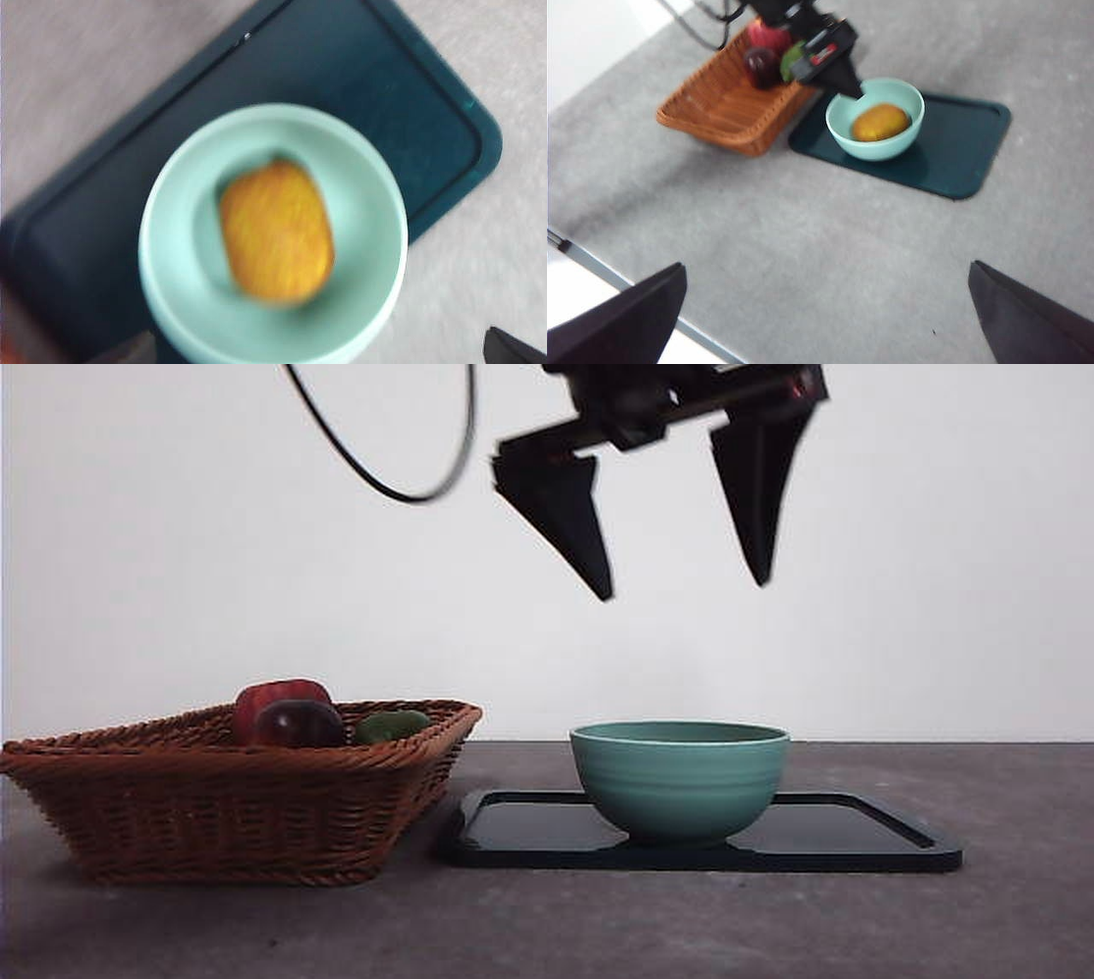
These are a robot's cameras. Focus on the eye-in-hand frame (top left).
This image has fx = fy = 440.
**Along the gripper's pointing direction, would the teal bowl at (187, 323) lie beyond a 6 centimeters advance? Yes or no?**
Yes

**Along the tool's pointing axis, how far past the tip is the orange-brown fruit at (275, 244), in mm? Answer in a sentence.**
For the fingertips to be even with the orange-brown fruit at (275, 244), the arm must advance 95 millimeters.

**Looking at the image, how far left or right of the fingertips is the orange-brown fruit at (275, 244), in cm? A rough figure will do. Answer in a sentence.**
Seen from the wrist camera, the orange-brown fruit at (275, 244) is offset from the fingertips by 2 centimeters to the left.

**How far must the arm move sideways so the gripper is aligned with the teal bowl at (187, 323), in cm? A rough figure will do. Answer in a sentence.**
The side offset from the fingertips to the teal bowl at (187, 323) works out to 6 centimeters to the left.

